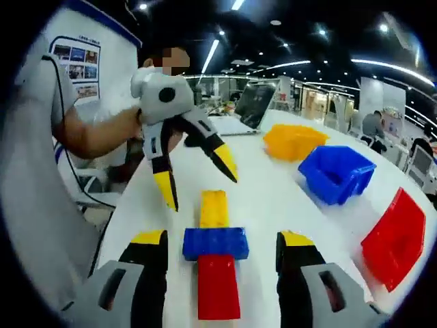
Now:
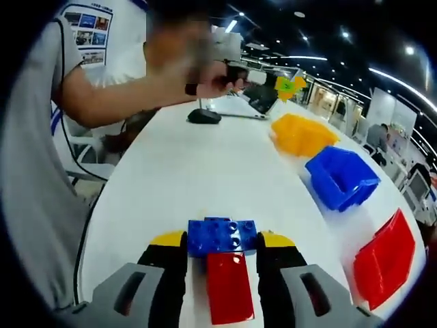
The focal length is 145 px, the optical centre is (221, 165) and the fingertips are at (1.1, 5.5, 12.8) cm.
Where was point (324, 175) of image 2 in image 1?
[318, 174]
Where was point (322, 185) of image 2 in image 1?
[317, 183]
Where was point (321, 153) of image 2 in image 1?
[311, 154]
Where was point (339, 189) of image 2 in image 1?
[332, 183]
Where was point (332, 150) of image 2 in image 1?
[322, 149]
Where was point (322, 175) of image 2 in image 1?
[316, 174]
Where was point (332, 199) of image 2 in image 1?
[329, 194]
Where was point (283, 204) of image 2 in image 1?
[280, 208]
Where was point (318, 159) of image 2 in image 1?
[309, 160]
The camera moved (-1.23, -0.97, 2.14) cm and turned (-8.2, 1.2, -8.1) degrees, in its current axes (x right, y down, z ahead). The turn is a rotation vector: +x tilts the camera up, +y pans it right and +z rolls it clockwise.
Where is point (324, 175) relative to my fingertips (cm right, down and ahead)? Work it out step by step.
Match in image 1: (318, 174)
Lens distortion: too large to triangulate
Estimated depth ~ 21.5 cm
Right of the camera ~ 18.8 cm
Down from the camera ~ 1.9 cm
From the fingertips = (right, down, depth) - fingertips = (18.8, 1.9, 21.5) - (1.1, 5.5, 12.8) = (17.7, -3.6, 8.7) cm
If I closed now, would that point be between the fingertips? no
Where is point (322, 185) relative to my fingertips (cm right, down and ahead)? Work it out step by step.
Match in image 1: (317, 183)
Lens distortion: too large to triangulate
Estimated depth ~ 21.5 cm
Right of the camera ~ 18.4 cm
Down from the camera ~ 3.7 cm
From the fingertips = (right, down, depth) - fingertips = (18.4, 3.7, 21.5) - (1.1, 5.5, 12.8) = (17.3, -1.8, 8.7) cm
If I closed now, would that point be between the fingertips? no
